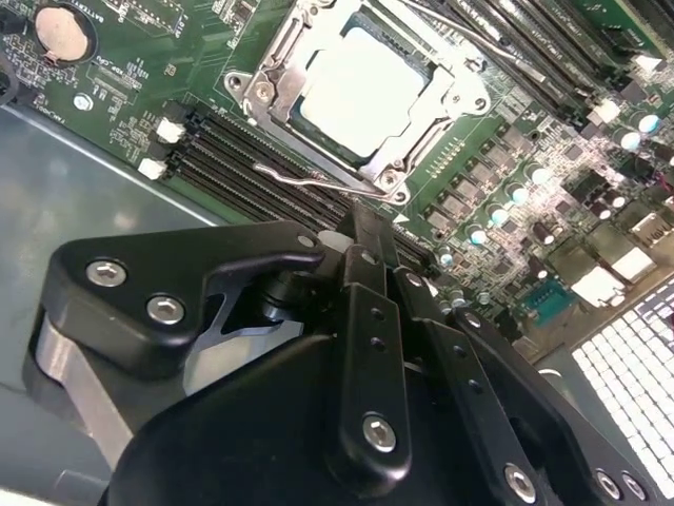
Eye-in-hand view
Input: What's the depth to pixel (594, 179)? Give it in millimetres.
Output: roughly 204 mm
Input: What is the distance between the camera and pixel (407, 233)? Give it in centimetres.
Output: roughly 22.6 cm
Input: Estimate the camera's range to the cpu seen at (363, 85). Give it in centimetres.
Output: roughly 17.8 cm
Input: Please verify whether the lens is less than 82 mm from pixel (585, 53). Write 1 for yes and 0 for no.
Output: 0
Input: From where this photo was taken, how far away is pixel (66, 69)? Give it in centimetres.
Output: roughly 18.2 cm
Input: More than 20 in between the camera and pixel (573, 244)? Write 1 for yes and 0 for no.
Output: 0
